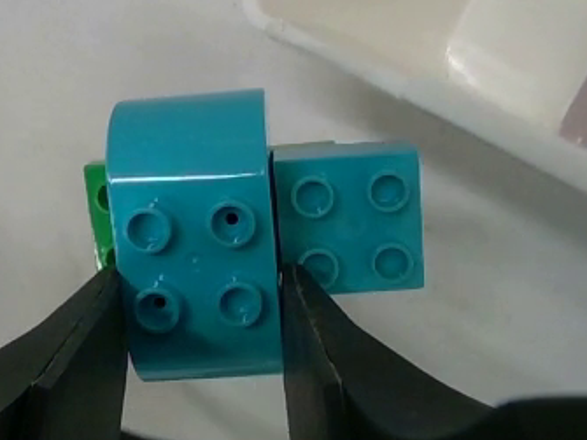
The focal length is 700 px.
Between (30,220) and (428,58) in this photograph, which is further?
(30,220)

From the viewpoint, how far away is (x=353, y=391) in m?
0.083

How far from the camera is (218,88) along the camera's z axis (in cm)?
32.2

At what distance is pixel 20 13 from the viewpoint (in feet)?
1.472

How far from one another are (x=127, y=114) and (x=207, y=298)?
0.041 meters

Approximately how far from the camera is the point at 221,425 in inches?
12.02

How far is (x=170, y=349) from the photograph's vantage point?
0.137m

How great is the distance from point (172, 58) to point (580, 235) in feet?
0.697

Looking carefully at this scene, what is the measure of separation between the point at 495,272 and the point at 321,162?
0.111 m

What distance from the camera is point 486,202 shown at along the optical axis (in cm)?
23.7

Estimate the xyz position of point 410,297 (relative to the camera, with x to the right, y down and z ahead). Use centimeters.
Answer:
(4.1, 2.7, 25.2)

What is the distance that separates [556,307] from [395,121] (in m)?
0.086

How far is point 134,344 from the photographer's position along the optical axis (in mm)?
137

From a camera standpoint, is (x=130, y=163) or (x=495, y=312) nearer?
(x=130, y=163)

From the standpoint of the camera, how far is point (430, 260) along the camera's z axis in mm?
249

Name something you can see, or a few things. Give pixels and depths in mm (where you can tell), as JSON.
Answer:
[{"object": "rounded teal brick", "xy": [193, 239], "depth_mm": 133}, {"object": "square teal brick", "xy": [351, 218], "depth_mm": 148}, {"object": "green brick", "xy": [93, 221]}]

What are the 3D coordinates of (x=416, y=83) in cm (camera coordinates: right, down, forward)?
(2.6, -2.9, 14.9)

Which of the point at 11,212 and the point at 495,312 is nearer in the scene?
the point at 495,312
